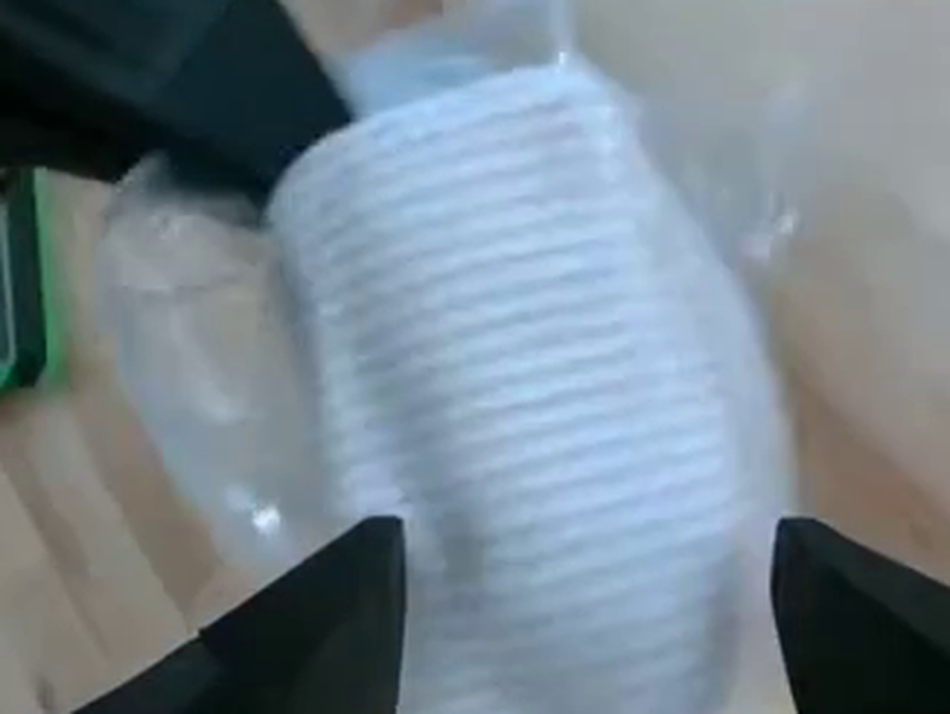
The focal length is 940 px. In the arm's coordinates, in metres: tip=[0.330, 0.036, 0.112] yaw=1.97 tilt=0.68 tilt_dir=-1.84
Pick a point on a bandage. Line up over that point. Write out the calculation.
Bandage: at (520, 453)
Spot straight below the gripper: (634, 544)
Gap right in the picture ≈ -0.013 m
Gap up in the picture ≈ 0.011 m
Picture right, in the arm's axes = (cos(yaw), sin(yaw)) = (cos(1.97), sin(1.97)) = (-0.389, 0.921)
Picture up, in the arm's axes = (-sin(yaw), cos(yaw)) = (-0.921, -0.389)
Move = gap right × picture right + gap up × picture up = -0.013 × (-0.389, 0.921) + 0.011 × (-0.921, -0.389) = (-0.005, -0.016) m
New position = tip + move = (0.330, 0.036) + (-0.005, -0.016) = (0.325, 0.020) m
Length of the move = √((-0.005)² + (-0.016)²) = 0.017 m
Lined up already (within 0.02 m)? 0.017 < 0.02, so yes
